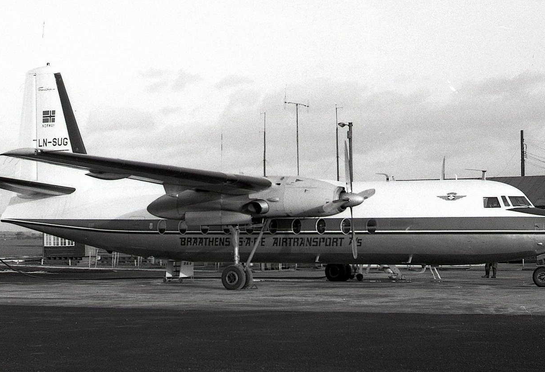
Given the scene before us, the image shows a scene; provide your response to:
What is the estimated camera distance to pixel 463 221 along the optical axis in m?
20.6

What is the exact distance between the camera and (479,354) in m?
8.25

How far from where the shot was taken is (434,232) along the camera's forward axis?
20.8m

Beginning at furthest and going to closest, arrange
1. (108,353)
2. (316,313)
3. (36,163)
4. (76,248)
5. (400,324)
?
(76,248) → (36,163) → (316,313) → (400,324) → (108,353)

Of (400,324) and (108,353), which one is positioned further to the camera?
(400,324)

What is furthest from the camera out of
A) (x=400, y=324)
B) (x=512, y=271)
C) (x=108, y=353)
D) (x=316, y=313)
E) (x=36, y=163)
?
(x=512, y=271)

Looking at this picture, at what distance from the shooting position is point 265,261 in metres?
23.3

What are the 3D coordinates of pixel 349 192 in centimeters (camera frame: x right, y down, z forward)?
(248, 21, 2134)

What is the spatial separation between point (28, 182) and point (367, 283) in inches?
518

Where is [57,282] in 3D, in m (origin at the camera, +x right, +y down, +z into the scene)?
(-8.09, 3.64, 24.83)

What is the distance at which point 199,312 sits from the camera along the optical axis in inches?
541

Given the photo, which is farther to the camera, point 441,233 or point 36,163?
point 36,163

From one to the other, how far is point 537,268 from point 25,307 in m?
15.2

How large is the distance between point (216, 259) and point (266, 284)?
1.97m

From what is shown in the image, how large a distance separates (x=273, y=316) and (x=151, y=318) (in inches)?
91.6

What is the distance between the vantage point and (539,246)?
19831mm

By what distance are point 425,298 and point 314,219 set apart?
6187 mm

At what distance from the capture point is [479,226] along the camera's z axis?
805 inches

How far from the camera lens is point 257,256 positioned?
23038 mm

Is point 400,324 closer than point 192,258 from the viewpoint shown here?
Yes

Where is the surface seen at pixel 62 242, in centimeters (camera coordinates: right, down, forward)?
(-1640, 445, 5153)

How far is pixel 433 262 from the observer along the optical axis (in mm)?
21264

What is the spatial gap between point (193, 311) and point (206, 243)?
9.40 metres
